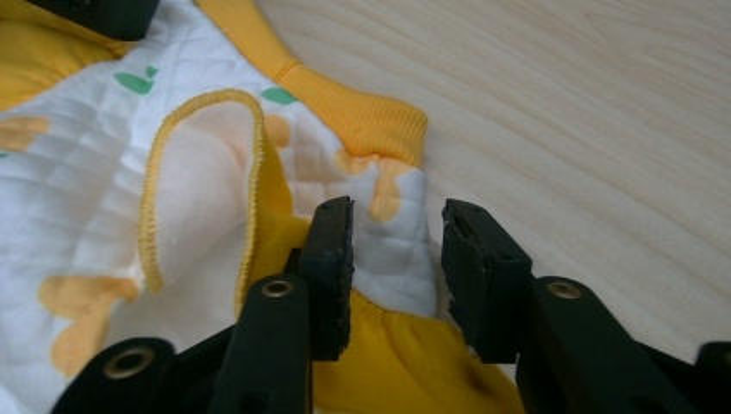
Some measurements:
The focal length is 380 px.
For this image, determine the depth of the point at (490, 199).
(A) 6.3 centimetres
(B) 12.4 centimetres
(B)
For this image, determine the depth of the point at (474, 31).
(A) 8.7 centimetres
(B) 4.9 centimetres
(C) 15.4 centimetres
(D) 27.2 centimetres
(C)
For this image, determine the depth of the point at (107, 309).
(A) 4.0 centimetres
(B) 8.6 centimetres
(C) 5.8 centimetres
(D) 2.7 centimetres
(B)
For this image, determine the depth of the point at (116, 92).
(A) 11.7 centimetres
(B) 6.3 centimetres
(A)
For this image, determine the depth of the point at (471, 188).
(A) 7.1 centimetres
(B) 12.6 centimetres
(B)
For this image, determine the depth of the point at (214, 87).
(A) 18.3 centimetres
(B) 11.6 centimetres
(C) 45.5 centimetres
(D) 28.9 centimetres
(B)
